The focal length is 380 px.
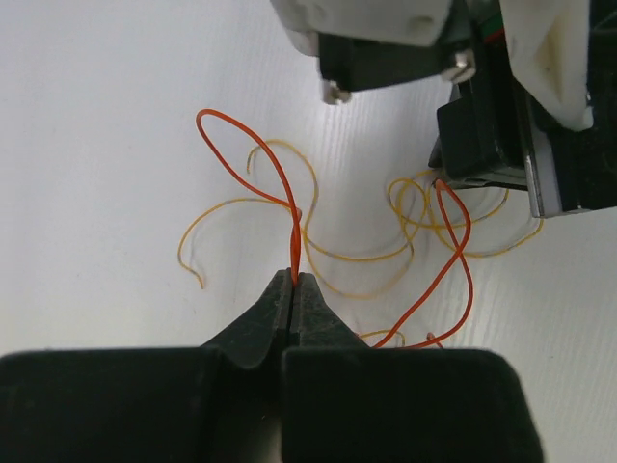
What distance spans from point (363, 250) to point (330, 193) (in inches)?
1.53

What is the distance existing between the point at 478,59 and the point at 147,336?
237 millimetres

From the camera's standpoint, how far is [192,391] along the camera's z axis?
3.3 centimetres

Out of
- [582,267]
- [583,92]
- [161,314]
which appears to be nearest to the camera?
[583,92]

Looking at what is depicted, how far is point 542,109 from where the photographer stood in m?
0.09

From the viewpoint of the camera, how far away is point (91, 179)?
0.24 meters

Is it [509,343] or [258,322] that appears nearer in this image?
[258,322]

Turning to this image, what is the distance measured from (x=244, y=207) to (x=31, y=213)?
148 millimetres

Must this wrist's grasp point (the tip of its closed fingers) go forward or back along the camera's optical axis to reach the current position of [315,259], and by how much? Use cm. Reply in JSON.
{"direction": "forward", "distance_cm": 7.6}

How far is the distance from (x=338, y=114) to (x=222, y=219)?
0.309 ft

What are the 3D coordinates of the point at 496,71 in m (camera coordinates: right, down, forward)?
(0.045, -0.040, 0.090)

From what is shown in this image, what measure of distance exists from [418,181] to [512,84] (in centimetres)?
12.3

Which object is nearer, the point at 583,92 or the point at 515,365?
the point at 583,92

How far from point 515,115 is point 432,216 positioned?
0.412 ft

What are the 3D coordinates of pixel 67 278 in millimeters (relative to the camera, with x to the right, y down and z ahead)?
(-162, 27, 248)

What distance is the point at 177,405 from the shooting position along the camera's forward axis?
0.03m

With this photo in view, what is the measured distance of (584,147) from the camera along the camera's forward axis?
8.4 centimetres

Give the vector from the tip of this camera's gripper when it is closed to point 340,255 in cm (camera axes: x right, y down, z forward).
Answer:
(2.3, -0.5, 7.4)

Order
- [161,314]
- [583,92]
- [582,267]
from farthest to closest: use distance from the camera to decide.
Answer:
1. [161,314]
2. [582,267]
3. [583,92]

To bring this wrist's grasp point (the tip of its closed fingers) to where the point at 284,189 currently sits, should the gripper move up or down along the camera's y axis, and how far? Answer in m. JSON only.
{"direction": "up", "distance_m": 0.044}

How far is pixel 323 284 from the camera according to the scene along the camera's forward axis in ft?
0.74

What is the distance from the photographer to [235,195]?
230 millimetres

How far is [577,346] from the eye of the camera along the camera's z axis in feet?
0.69

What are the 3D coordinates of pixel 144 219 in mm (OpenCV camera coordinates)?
(-106, -11, 239)

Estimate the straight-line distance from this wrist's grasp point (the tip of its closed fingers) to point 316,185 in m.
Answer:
0.09

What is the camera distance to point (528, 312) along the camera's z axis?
0.693 feet

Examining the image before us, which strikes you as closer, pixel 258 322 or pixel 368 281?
pixel 258 322
